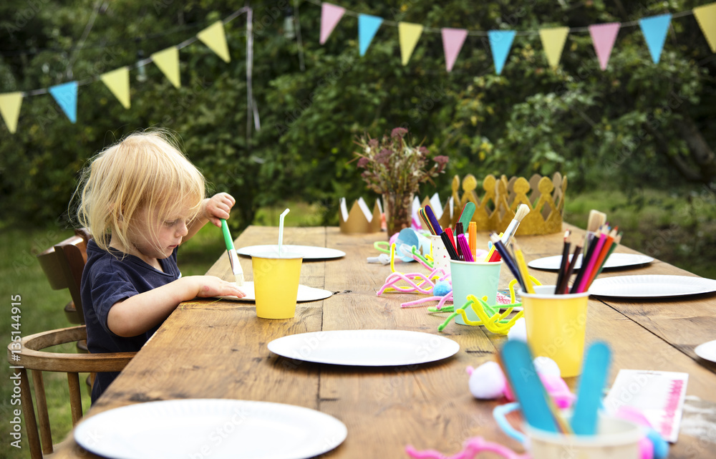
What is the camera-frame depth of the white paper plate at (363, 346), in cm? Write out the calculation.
Edges: (268, 348), (459, 348)
Physical span across the line of sight ≈ 27.5 cm
Span in pixels = 459 - 268 = 191 px
Focal length ≈ 630 px
Depth = focal length · physical span / span in pixels = 630 · 27.5 / 191 = 90.7 cm
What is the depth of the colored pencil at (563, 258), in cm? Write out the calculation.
Edges: (569, 229), (558, 294)
Physical span across the line of sight ≈ 8.1 cm
Span in pixels = √((569 - 558)² + (294 - 229)²) = 66 px
Depth = focal length · physical span / span in pixels = 630 · 8.1 / 66 = 77.3 cm
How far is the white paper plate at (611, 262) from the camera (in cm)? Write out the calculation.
Edges: (527, 264), (653, 258)
Physical span across the line of sight ≈ 32.4 cm
Span in pixels = √((653 - 527)² + (264 - 258)²) = 126 px
Depth = focal length · physical span / span in pixels = 630 · 32.4 / 126 = 162.0 cm
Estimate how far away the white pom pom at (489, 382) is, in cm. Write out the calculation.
Edges: (487, 361), (487, 399)
Physical span across the line of sight ≈ 4.2 cm
Span in pixels = 399 - 361 = 38 px
Depth = focal length · physical span / span in pixels = 630 · 4.2 / 38 = 69.6 cm
